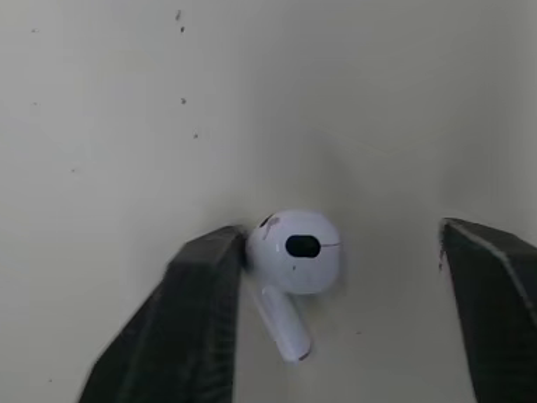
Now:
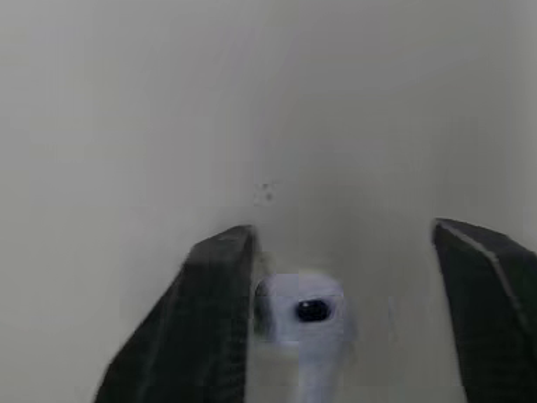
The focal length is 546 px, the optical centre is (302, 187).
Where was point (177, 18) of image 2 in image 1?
out of view
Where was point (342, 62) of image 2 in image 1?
out of view
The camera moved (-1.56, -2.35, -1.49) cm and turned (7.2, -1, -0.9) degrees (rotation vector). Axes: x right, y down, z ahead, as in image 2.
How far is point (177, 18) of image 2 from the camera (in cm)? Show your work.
Match in image 1: out of view, so can't triangulate
Estimated depth: about 9.5 cm
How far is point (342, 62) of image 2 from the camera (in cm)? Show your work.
Match in image 1: out of view, so can't triangulate
Estimated depth: about 9.9 cm
